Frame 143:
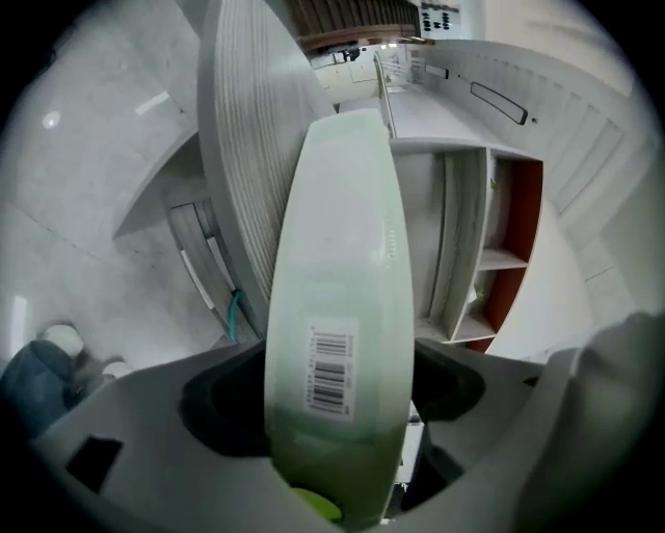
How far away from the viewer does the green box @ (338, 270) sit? Approx. 7.7 cm.
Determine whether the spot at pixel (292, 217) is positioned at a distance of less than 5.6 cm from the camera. No.
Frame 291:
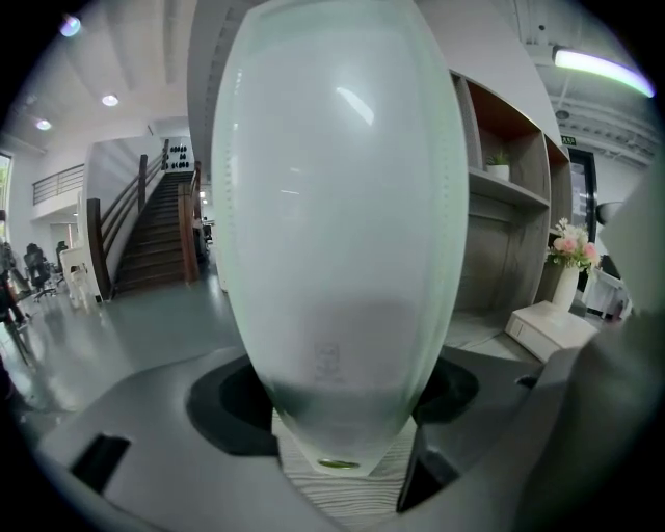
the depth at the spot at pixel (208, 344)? Approx. 81.7 cm.
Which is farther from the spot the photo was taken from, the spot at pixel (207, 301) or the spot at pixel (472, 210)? The spot at pixel (207, 301).
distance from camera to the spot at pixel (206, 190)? Approx. 354.1 cm.
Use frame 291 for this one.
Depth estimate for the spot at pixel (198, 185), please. Approx. 246.7 cm.
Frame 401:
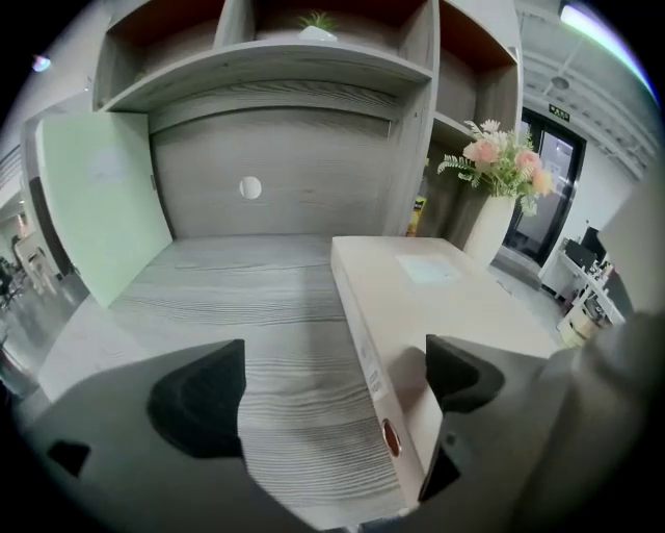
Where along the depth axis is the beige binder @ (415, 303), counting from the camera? Approx. 13.7 cm.
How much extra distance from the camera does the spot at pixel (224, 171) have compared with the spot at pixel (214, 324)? Approx. 10.7 cm.
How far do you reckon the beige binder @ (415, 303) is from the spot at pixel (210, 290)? Approx. 27.6 cm.
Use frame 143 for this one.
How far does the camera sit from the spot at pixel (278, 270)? Approx. 8.2 cm.
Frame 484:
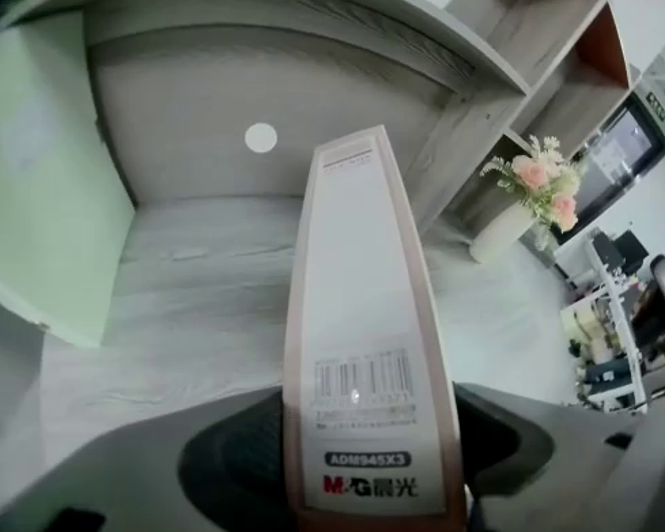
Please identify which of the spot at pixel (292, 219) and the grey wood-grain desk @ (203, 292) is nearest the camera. The grey wood-grain desk @ (203, 292).
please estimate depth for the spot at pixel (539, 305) Approx. 42.6 cm.
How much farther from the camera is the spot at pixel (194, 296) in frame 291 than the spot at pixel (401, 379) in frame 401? 129.8 cm.
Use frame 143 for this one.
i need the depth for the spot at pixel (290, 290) Approx. 7.9 cm.
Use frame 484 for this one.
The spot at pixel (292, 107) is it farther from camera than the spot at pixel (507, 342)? No.
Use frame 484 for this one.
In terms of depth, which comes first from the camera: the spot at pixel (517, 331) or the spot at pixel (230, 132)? The spot at pixel (230, 132).
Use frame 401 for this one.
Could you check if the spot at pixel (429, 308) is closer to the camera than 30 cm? Yes.
